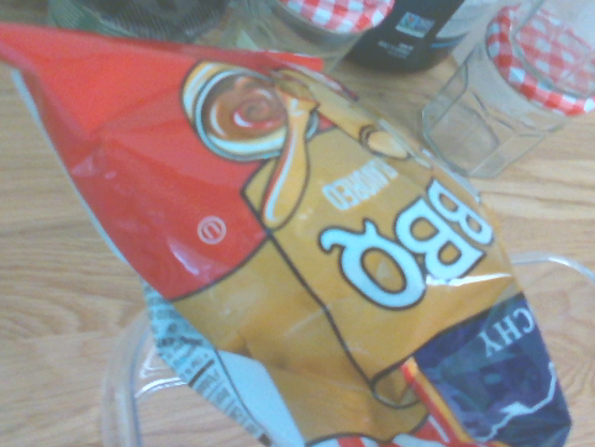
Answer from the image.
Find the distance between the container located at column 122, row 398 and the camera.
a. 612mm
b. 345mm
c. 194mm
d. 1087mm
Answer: b. 345mm
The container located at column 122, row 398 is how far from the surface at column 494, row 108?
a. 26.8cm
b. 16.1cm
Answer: a. 26.8cm
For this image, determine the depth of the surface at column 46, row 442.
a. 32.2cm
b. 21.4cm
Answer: a. 32.2cm
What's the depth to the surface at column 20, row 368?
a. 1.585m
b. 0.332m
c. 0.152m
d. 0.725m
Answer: b. 0.332m
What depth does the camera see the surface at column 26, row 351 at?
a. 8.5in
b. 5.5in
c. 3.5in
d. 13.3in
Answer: d. 13.3in
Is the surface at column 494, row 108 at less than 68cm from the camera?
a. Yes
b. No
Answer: a. Yes
